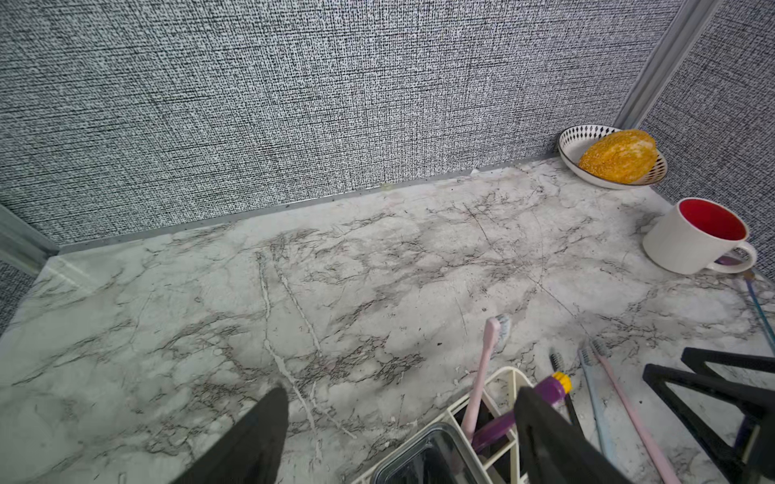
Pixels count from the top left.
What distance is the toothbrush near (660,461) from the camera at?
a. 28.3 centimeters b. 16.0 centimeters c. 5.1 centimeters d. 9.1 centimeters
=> a.
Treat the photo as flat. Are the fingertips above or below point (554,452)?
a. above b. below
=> a.
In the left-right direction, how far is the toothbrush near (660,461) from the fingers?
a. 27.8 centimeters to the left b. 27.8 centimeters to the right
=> b.
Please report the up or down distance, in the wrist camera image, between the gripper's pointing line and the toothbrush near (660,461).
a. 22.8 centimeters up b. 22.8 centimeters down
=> b.
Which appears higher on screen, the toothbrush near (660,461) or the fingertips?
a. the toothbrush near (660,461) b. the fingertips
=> b.
